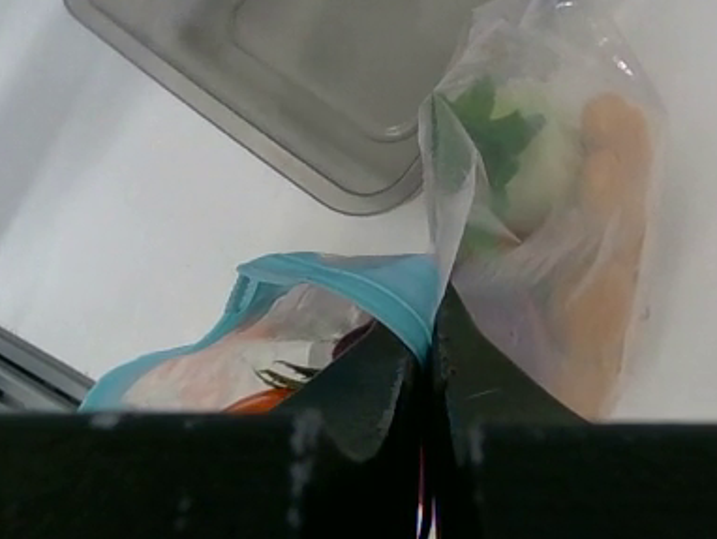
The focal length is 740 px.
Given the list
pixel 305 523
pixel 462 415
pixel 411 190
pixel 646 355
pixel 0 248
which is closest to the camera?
pixel 305 523

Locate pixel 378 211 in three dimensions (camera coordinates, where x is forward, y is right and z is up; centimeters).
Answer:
(51.6, 1.2, 4.4)

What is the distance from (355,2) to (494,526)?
565 millimetres

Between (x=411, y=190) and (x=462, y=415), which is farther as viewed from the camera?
(x=411, y=190)

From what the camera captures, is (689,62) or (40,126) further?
(40,126)

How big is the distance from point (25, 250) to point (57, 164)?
0.07m

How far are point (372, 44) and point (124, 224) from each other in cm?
23.1

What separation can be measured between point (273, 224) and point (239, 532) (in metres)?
0.51

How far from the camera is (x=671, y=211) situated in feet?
1.52

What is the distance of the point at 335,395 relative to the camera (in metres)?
0.09

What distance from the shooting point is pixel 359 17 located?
21.73 inches

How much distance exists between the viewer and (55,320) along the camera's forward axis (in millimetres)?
569

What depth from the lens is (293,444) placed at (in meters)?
0.04

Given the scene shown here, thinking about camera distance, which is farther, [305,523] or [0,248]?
[0,248]

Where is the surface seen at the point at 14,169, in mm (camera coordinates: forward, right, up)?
(607, -277, 82)

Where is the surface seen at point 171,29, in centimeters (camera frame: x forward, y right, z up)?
(58.9, -15.1, 19.4)

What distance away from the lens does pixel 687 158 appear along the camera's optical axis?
46.5cm

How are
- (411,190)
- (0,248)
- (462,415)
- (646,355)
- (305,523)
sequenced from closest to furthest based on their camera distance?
(305,523)
(462,415)
(646,355)
(411,190)
(0,248)

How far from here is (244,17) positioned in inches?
22.71

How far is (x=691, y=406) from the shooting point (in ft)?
1.44

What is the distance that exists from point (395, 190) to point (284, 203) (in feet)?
0.27

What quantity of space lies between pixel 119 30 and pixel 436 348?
0.58m

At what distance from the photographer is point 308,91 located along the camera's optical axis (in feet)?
1.80
